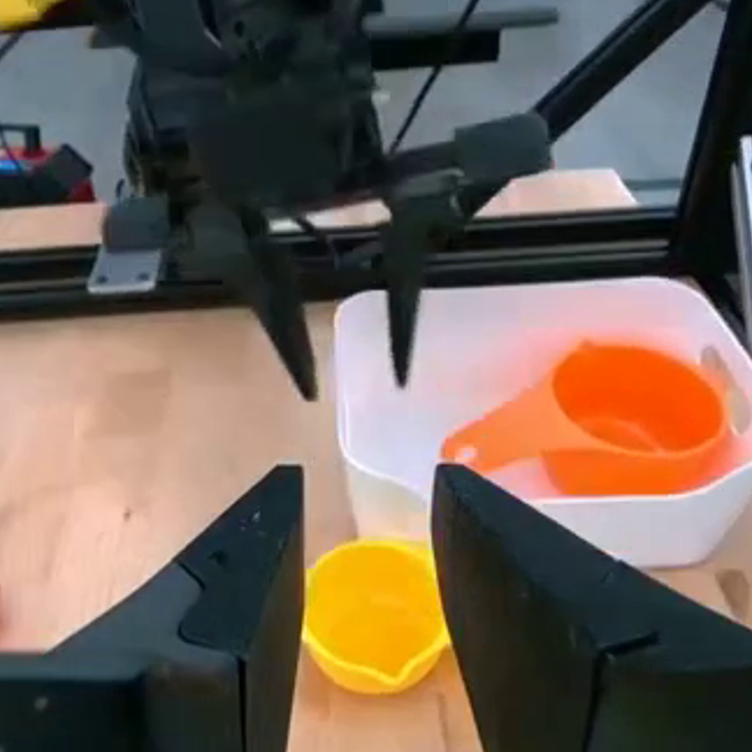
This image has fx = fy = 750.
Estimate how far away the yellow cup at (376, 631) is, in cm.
30.9
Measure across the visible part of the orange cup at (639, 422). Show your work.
True span: about 10.8 cm
Edges: (491, 412), (729, 429)
Span in pixels = sqrt((729 - 491)^2 + (429 - 412)^2) = 239 px
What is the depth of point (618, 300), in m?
0.402
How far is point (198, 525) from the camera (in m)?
0.405
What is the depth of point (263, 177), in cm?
24.9
